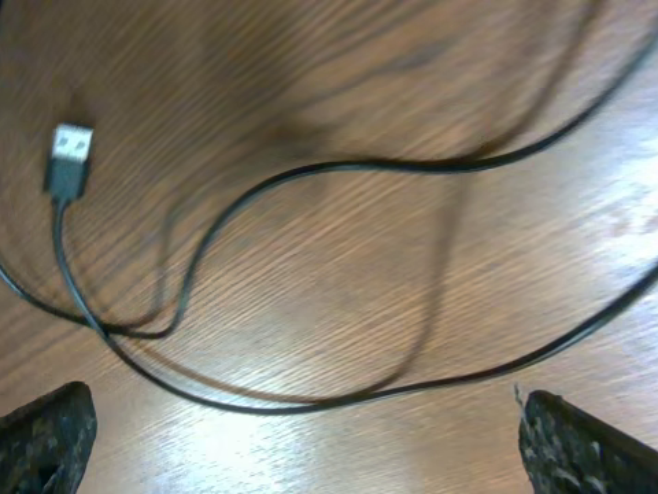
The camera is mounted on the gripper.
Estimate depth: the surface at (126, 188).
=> 7.1 inches
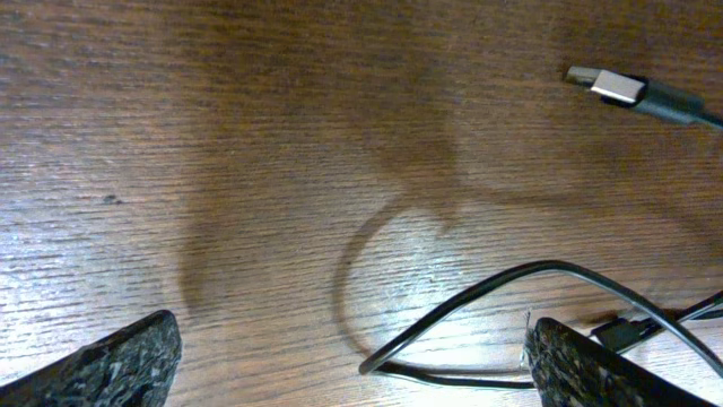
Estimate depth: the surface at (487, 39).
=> 3.4 inches
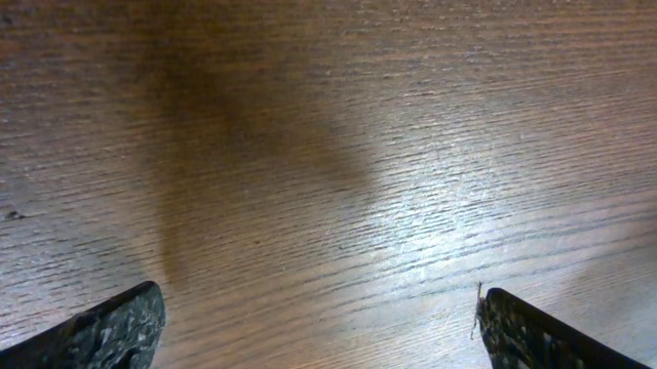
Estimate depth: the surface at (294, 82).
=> 3.5 inches
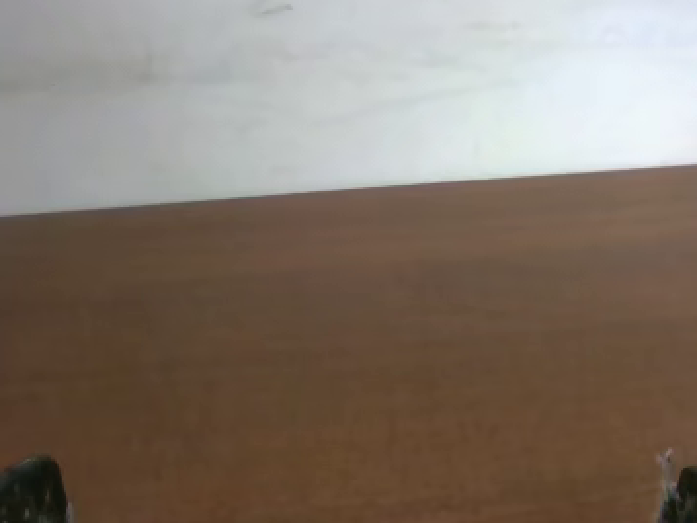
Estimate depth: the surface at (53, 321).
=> 18.0 inches
